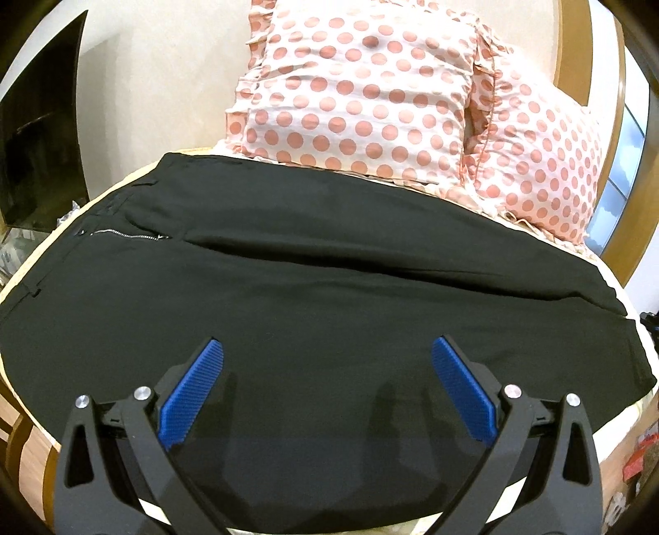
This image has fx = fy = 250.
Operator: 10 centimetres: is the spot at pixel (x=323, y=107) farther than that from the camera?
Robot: yes
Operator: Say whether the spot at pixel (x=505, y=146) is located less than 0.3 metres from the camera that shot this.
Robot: no
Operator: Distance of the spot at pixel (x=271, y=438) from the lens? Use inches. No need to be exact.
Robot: Around 4 inches.
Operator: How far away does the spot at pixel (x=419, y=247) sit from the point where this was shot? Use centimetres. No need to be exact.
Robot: That's 22 centimetres.
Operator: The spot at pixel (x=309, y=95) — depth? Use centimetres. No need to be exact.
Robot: It's 34 centimetres away.
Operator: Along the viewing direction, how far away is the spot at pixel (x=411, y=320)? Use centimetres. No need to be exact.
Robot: It's 17 centimetres away.
